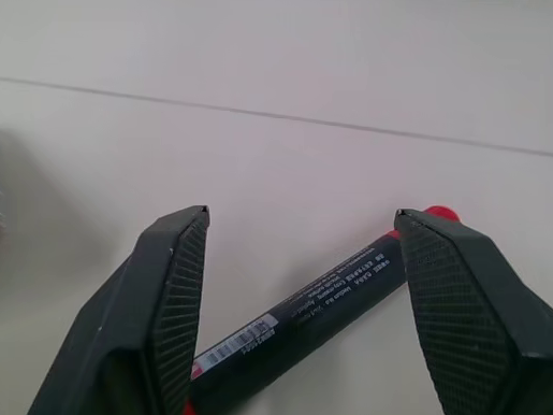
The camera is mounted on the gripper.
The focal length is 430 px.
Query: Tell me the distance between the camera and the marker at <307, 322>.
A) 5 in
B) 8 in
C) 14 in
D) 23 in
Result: A) 5 in
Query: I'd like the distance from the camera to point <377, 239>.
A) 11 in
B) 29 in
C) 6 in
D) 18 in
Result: C) 6 in
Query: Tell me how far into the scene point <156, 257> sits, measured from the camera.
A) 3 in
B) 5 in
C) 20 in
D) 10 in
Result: A) 3 in
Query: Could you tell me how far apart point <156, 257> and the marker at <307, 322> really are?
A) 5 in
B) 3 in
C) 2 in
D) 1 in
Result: B) 3 in
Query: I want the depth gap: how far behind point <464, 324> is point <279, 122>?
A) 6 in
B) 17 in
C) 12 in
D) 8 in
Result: A) 6 in
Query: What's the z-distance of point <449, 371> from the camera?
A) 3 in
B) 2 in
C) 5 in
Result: A) 3 in
